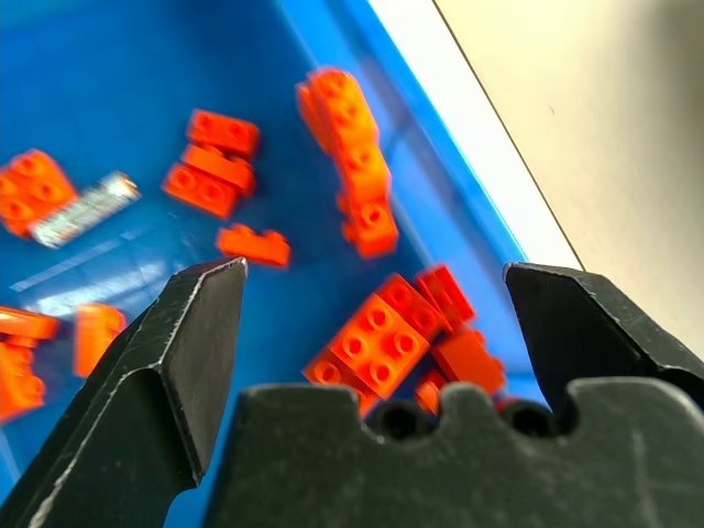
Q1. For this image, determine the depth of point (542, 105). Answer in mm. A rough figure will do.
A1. 254 millimeters

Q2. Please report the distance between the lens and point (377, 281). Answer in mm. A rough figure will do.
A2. 208 millimeters

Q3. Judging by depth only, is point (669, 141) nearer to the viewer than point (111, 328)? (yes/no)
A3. No

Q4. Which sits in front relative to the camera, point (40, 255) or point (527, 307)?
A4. Point (527, 307)

